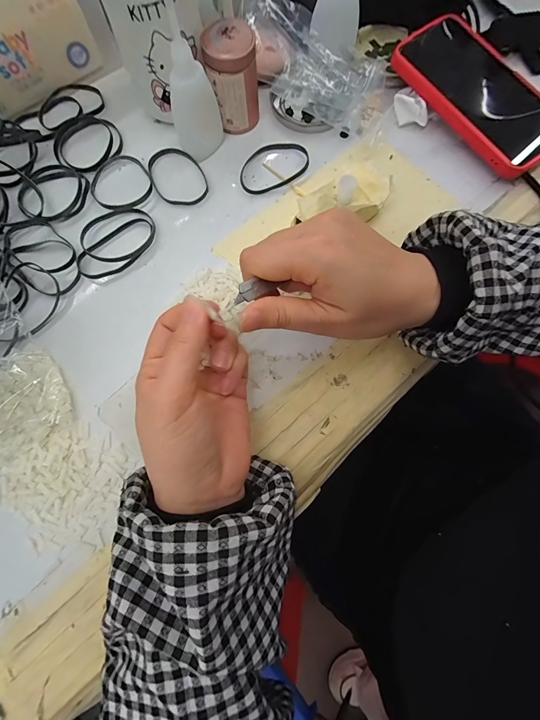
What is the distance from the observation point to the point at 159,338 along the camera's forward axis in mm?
190

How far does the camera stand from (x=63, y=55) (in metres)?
0.30

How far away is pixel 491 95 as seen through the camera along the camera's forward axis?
508 mm

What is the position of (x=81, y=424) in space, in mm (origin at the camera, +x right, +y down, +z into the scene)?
(-146, 50, 239)

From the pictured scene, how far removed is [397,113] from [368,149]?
0.05 meters

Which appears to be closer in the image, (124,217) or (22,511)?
(22,511)

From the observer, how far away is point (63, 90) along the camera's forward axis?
31.5 cm

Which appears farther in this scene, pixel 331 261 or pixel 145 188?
pixel 145 188

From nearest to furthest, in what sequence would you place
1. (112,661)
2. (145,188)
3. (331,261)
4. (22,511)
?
(331,261) → (112,661) → (22,511) → (145,188)

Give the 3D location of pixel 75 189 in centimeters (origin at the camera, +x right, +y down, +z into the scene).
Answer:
(-18.2, -16.0, 28.9)

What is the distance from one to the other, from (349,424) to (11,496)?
256 mm

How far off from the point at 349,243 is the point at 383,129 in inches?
8.40

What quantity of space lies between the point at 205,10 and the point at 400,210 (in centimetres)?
24.6

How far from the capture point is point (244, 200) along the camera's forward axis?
287 millimetres

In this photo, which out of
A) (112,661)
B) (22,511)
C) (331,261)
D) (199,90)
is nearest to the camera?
(331,261)

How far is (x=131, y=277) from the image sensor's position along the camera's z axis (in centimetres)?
26.8

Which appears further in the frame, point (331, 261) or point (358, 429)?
point (358, 429)

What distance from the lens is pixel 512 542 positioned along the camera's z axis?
0.35 meters

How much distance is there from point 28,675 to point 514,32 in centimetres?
68.1

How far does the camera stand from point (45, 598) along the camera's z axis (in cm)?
21.2

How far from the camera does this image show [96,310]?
26.2cm

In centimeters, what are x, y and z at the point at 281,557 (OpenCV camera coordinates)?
(0.8, 13.6, 21.1)

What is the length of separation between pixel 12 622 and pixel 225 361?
231mm
